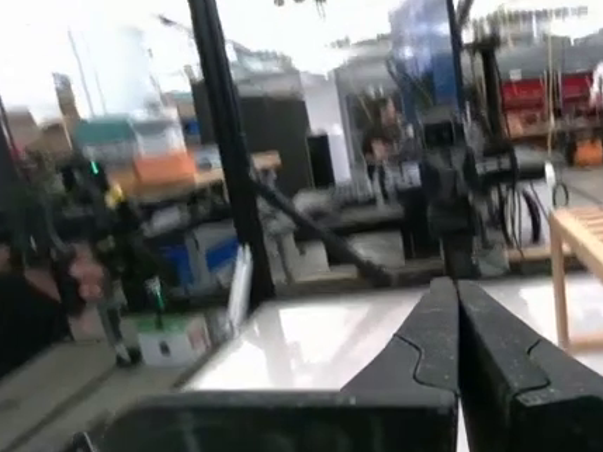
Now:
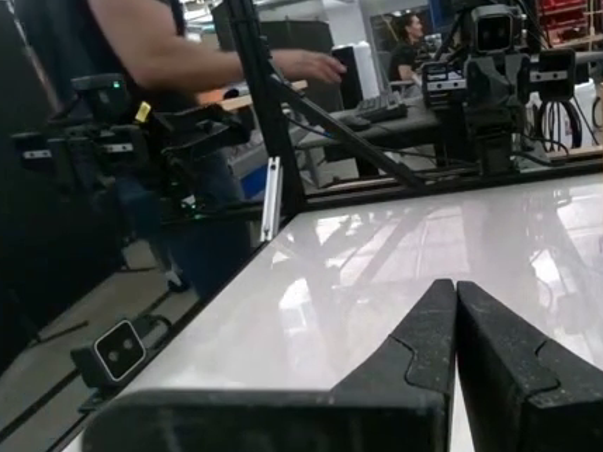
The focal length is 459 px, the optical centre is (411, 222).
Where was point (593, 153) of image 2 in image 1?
[546, 257]
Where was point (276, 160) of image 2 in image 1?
[246, 248]
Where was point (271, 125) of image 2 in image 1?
[245, 217]
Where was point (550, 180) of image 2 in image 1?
[508, 281]
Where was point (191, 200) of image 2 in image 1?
[156, 285]
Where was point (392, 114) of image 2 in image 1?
[362, 198]
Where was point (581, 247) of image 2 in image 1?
hidden
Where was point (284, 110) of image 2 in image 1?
[259, 203]
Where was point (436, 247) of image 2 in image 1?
hidden
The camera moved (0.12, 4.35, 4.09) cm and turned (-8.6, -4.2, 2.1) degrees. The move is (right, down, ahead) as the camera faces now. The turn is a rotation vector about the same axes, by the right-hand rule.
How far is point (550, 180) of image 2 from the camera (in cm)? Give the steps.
Same point in image 1: (508, 281)
Lens distortion: small
Corrected for the turn = (508, 281) rotated by (8.6, 4.2, -2.1) degrees = (544, 208)
Disparity in y = 208 - 180 = 28 px
Pixels from centre = 208 - 222 = -14 px
Depth = (focal length * move down - pixels from centre * move ahead) / disparity = (459 * 4.35 - (-14) * 4.09) / 28 = (1996.65 - (-57.26)) / 28 = 2053.91 / 28 = 73.4 cm
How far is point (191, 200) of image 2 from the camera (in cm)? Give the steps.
Same point in image 1: (156, 285)
Lens distortion: small
Corrected for the turn = (156, 285) rotated by (8.6, 4.2, -2.1) degrees = (202, 223)
Disparity in y = 223 - 200 = 23 px
Pixels from centre = 223 - 222 = 1 px
Depth = (focal length * move down - pixels from centre * move ahead) / disparity = (459 * 4.35 - 1 * 4.09) / 23 = (1996.65 - 4.09) / 23 = 1992.56 / 23 = 86.6 cm
